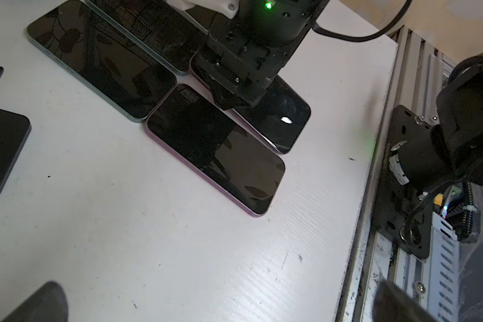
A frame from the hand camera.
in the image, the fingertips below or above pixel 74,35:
below
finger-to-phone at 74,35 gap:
30.9 cm
